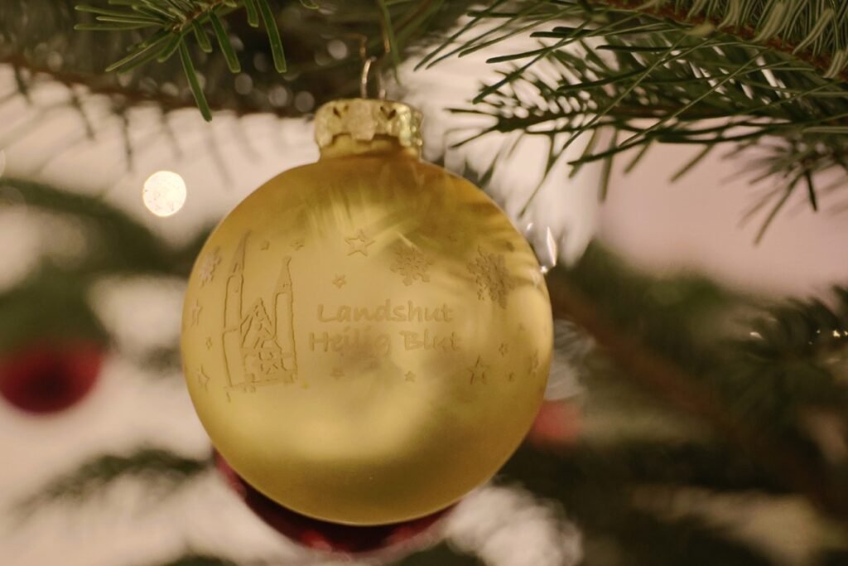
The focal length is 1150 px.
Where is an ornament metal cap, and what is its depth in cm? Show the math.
Pixel: (368, 121)
Endpoints: (315, 119), (421, 123)
Span in the image = sqrt((421 - 315)^2 + (123 - 119)^2) = 106 px
Real span ≈ 2.3 cm
Depth = focal length * real span / span in the image = 1150 * 2.3 / 106 = 25.0 cm
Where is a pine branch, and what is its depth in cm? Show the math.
Pixel: (115, 470)
Endpoints: (19, 502), (210, 460)
Span in the image = sqrt((210 - 19)^2 + (502 - 460)^2) = 196 px
Real span ≈ 6.3 cm
Depth = focal length * real span / span in the image = 1150 * 6.3 / 196 = 37.0 cm
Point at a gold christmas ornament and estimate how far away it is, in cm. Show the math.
Pixel: (365, 326)
Endpoints: (362, 524), (373, 103)
Span in the image = sqrt((373 - 362)^2 + (524 - 103)^2) = 421 px
Real span ≈ 8.4 cm
Depth = focal length * real span / span in the image = 1150 * 8.4 / 421 = 22.9 cm
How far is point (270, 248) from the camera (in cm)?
22.8
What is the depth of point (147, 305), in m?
0.406
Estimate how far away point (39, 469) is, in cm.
39.7
